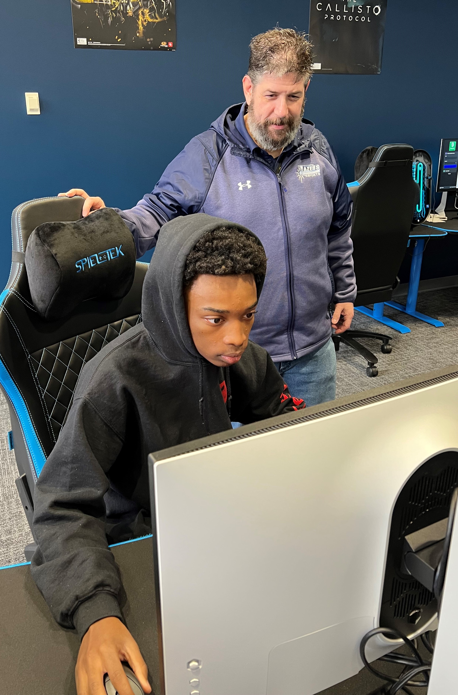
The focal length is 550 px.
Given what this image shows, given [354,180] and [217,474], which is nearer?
[217,474]

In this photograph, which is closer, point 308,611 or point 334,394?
point 308,611

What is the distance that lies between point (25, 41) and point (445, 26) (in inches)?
113

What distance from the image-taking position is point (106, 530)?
1050mm

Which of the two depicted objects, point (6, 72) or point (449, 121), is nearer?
point (6, 72)

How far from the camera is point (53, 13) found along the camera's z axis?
2.78m

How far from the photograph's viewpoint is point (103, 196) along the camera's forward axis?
10.7ft

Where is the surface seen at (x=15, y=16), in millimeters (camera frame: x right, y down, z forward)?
(-1057, -1640, 2711)

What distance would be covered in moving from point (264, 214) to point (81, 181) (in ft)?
6.25

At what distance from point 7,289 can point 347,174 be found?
3.35m

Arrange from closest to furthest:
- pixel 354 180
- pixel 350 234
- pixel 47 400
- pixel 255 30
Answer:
pixel 47 400 → pixel 350 234 → pixel 255 30 → pixel 354 180

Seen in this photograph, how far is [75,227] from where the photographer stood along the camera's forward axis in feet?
3.84

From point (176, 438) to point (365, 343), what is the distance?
2.80 meters

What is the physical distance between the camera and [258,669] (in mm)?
598

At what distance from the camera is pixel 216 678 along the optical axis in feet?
1.89

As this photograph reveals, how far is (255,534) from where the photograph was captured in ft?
1.77

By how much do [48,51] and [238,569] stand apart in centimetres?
303

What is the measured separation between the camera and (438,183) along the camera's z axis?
3.98 m

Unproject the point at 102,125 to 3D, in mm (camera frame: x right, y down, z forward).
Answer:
(-717, -1256, 3088)

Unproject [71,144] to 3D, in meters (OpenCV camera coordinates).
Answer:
(-0.88, -1.13, 3.05)

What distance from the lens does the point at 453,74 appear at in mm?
4020

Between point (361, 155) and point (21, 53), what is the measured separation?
217 cm

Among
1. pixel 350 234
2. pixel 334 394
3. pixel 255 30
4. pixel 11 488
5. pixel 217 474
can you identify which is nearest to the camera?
pixel 217 474
